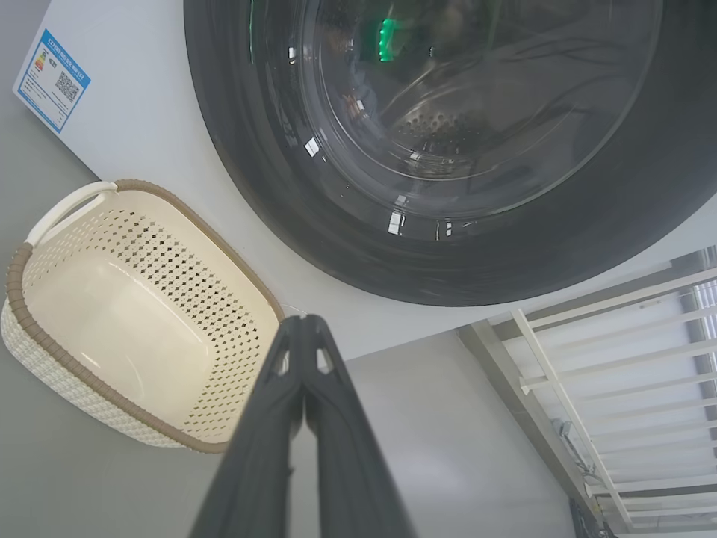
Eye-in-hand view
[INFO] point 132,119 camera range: 383 millimetres
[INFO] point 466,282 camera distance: 402 millimetres
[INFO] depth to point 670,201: 322 millimetres
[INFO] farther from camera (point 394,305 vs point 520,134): point 394,305
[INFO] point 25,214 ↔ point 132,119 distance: 171 millimetres
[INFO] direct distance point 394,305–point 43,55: 515 millimetres
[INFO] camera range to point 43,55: 349 millimetres
